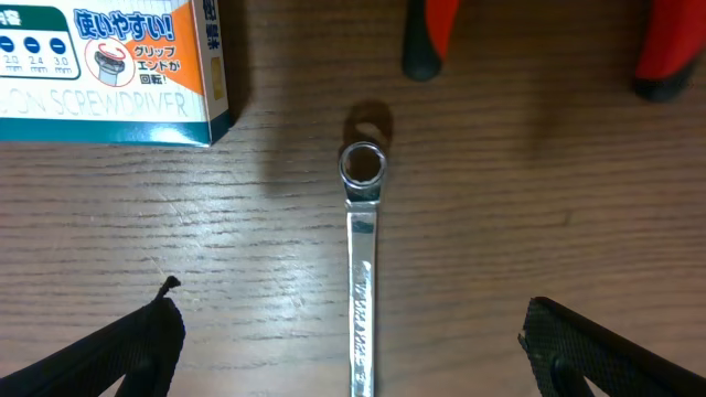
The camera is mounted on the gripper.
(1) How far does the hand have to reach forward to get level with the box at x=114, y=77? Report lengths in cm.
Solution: 2.4
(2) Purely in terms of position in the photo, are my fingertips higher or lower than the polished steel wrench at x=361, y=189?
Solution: lower
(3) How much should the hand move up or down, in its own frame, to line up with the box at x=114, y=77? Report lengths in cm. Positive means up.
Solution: 6.1
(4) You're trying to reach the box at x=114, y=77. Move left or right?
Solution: left
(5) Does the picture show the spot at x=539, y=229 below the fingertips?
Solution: no
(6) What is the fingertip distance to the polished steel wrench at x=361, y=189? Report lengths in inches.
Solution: 1.7
